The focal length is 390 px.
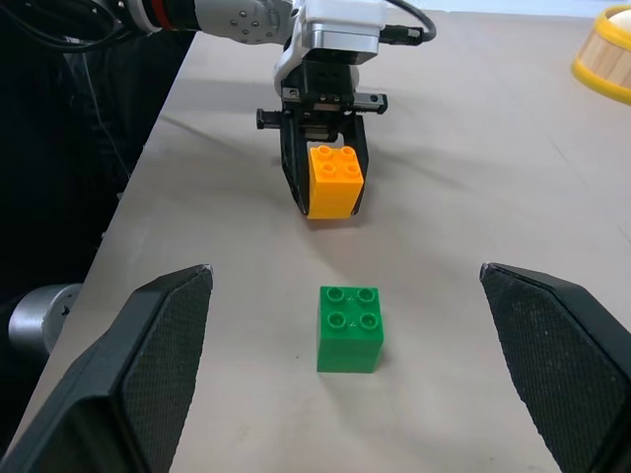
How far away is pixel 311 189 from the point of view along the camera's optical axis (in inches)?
10.00

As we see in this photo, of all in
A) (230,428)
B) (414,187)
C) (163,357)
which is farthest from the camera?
(414,187)

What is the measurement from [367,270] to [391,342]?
52 mm

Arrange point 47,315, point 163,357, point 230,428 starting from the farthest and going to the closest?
point 47,315 → point 230,428 → point 163,357

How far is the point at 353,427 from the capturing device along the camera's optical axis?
0.621 ft

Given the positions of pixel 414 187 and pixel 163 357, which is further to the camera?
pixel 414 187

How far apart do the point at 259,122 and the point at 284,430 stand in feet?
0.690

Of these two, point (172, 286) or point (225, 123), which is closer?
point (172, 286)

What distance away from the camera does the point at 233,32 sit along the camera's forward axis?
31.3 cm

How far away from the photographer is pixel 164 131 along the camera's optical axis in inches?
14.08

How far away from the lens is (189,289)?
0.279ft

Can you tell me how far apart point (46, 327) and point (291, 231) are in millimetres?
166

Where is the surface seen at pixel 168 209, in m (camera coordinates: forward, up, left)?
(0.288, 0.018, 0.104)

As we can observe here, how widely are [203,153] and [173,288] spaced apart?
27.6 cm

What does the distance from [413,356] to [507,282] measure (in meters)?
0.137

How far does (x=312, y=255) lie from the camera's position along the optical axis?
0.262 meters

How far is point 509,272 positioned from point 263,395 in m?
0.147

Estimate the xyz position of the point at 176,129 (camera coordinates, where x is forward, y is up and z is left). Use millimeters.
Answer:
(360, 97, 121)

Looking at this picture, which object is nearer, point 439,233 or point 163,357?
point 163,357

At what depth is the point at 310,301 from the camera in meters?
0.237

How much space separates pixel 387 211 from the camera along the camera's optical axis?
0.295m

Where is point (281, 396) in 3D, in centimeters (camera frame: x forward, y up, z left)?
(19.8, -8.3, 1.4)

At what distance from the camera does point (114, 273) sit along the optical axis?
0.835 ft
